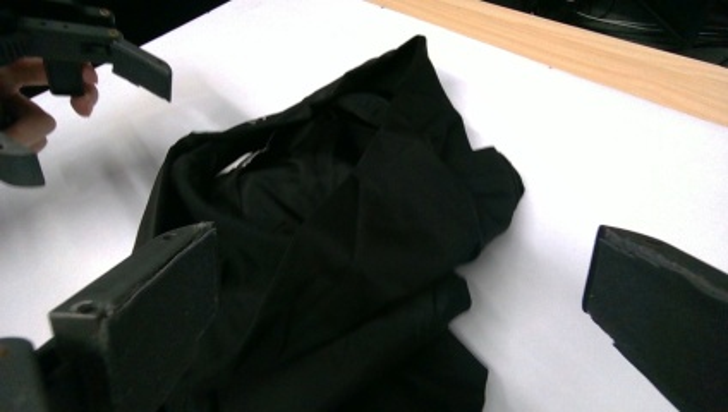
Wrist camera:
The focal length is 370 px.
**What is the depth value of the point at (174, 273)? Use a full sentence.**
Measured from the camera, the point at (174, 273) is 7 centimetres away.

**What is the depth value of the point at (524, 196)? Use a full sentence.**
Measured from the camera, the point at (524, 196) is 23 centimetres away.

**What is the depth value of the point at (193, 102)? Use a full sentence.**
Measured from the camera, the point at (193, 102) is 36 centimetres away.

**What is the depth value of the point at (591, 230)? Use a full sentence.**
Measured from the camera, the point at (591, 230) is 21 centimetres away.

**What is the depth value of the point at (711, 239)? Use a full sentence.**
Measured from the camera, the point at (711, 239) is 19 centimetres away.

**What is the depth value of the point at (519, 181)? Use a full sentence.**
Measured from the camera, the point at (519, 181) is 23 centimetres away.

